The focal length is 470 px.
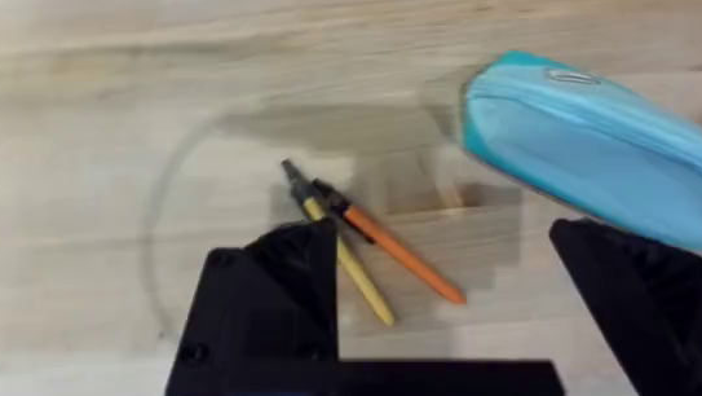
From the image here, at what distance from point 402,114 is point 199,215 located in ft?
0.55

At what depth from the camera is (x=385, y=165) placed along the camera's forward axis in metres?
0.35

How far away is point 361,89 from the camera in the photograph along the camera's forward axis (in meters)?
0.35

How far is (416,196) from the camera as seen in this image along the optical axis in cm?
35.5

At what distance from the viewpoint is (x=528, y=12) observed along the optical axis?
1.151 feet

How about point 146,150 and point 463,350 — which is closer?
point 146,150

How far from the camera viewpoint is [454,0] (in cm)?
34.7

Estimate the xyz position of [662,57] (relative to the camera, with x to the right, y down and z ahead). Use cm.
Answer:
(23.4, -10.5, 35.9)

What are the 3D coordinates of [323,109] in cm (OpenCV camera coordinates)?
(-2.0, -6.5, 34.7)

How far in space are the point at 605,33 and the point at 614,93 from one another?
0.12 metres

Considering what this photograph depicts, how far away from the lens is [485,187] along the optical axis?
1.173 ft

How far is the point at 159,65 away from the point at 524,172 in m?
0.27

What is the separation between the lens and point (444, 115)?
0.35 m

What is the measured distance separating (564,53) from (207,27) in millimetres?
264

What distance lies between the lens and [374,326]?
359 millimetres

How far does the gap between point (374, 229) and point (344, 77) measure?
0.375 ft

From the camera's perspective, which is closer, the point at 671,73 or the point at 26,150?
the point at 26,150

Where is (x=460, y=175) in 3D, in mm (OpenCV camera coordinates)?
(82, -17, 356)

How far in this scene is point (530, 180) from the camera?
34.1 cm

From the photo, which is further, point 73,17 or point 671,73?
point 671,73
